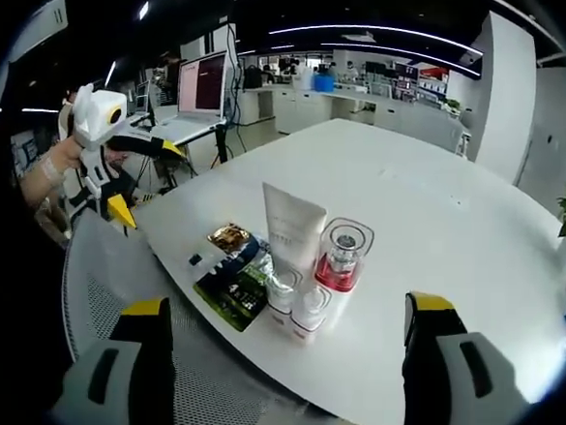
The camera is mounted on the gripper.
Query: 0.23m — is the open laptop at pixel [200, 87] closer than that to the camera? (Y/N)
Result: N
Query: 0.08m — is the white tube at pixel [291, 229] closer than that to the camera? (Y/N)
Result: N
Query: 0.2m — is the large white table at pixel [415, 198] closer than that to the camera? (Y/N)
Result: N
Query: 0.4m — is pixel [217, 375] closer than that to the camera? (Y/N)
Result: Y
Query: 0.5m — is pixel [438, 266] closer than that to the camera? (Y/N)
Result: Y
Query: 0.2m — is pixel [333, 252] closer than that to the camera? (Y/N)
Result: Y
